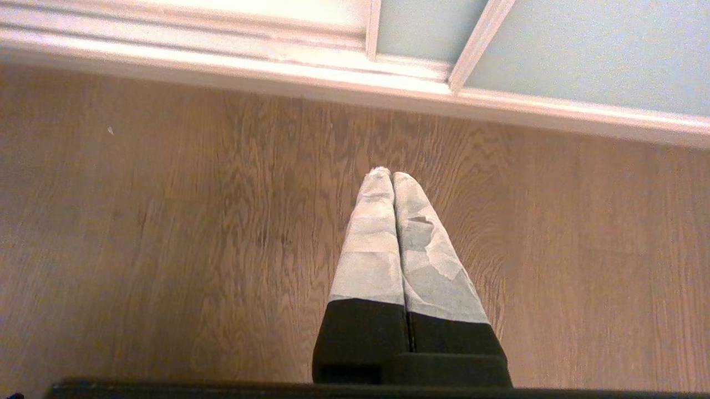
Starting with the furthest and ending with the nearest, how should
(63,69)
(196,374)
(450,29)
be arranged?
1. (63,69)
2. (196,374)
3. (450,29)

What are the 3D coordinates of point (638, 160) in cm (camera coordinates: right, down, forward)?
(57.7, -8.7, 72.1)

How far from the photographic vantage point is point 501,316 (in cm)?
65.9

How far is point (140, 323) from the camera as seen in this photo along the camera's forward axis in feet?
2.082

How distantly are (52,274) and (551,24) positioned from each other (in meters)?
0.900

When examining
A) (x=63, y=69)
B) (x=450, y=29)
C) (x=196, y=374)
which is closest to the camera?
(x=450, y=29)

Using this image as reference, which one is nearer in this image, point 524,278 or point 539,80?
point 539,80

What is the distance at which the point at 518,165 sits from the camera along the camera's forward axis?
2.315 ft

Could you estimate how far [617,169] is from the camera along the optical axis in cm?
71.5

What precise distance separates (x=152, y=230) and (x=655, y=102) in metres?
0.918

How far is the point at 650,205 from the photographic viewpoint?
27.84 inches

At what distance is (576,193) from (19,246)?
1.065 m

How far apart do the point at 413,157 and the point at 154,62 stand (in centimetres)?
51.8

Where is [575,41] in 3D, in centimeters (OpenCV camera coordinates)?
(29.2, -21.5, 47.0)

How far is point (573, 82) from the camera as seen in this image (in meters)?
0.566

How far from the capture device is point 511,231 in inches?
26.97

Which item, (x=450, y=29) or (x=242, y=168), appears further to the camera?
(x=242, y=168)

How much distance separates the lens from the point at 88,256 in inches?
25.60

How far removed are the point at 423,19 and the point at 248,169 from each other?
40.5 centimetres

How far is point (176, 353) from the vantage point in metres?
0.629

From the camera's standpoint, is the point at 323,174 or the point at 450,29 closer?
the point at 450,29

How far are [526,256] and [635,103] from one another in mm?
326

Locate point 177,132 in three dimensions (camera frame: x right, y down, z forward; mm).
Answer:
(-352, -137, 693)
